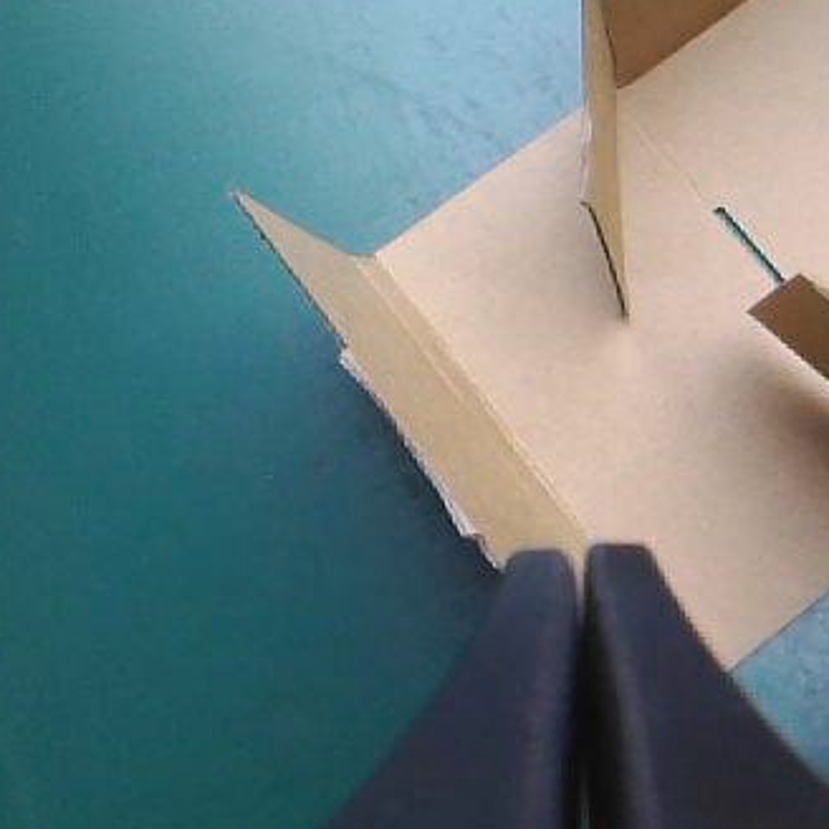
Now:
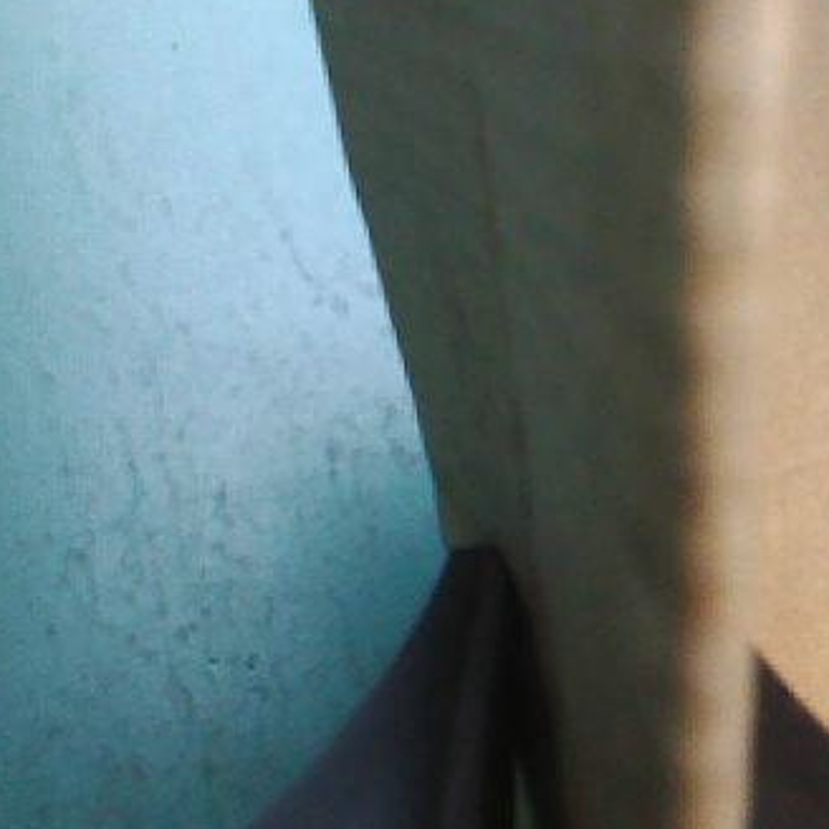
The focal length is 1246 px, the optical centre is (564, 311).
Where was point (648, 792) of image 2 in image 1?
on the gripper
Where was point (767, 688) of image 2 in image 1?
on the gripper
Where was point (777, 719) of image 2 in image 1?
on the gripper
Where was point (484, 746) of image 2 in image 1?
on the gripper
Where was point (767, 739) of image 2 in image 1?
on the gripper
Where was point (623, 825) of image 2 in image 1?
on the gripper
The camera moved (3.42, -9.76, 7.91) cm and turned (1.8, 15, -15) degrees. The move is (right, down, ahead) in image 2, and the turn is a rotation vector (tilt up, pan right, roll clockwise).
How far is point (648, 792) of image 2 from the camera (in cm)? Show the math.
Match in image 1: it moves with the camera, so can't triangulate
Depth by eye ≈ 8.2 cm
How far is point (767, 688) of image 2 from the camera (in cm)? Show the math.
Match in image 1: it moves with the camera, so can't triangulate
Depth by eye ≈ 8.9 cm
